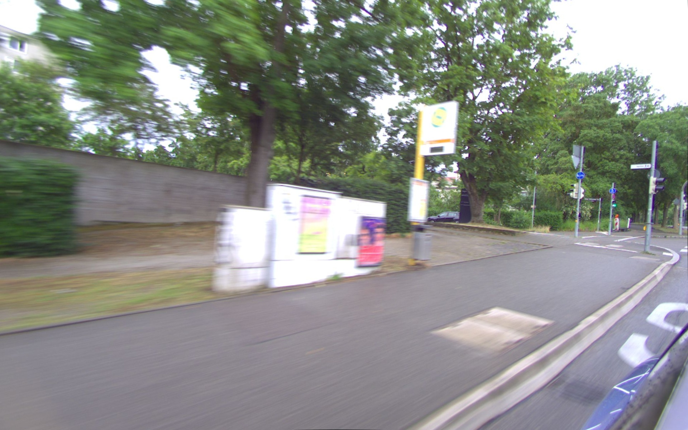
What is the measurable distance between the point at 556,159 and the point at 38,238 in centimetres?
4400

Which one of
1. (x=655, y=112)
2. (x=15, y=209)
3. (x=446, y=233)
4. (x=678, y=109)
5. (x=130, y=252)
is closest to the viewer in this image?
(x=15, y=209)

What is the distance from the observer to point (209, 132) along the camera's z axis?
2504 cm

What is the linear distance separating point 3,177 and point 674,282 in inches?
524

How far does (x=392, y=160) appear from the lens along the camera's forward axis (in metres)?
13.9

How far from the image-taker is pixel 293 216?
5.49 metres

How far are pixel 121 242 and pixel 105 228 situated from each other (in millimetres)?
1876

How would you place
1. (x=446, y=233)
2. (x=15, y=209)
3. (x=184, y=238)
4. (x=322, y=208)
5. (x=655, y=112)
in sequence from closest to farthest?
1. (x=322, y=208)
2. (x=15, y=209)
3. (x=184, y=238)
4. (x=446, y=233)
5. (x=655, y=112)

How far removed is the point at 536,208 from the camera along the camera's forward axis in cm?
3222

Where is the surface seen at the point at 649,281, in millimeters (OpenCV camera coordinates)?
(6272, 1371, 7194)

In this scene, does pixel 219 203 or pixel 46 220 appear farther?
pixel 219 203

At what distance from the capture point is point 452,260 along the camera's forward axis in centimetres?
844

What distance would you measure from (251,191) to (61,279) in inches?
242

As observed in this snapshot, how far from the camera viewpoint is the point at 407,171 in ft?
48.8

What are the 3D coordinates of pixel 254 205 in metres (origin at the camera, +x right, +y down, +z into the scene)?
(-1.22, -0.07, 5.13)

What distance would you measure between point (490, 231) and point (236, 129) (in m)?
12.7

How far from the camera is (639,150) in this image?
125 ft

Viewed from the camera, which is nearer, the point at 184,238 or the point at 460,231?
the point at 184,238

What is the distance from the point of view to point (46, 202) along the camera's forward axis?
652 centimetres

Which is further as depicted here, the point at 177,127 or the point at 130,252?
the point at 177,127

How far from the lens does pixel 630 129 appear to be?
38790 millimetres

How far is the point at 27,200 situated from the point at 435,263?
7.97 m

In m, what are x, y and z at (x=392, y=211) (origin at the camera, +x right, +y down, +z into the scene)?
(1.97, 0.02, 13.07)
